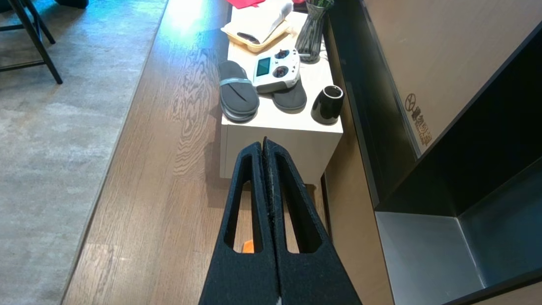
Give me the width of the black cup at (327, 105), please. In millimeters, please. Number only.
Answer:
81
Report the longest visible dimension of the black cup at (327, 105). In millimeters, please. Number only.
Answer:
119
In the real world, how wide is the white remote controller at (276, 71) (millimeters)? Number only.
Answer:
152
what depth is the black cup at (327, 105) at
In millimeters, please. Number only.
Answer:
970
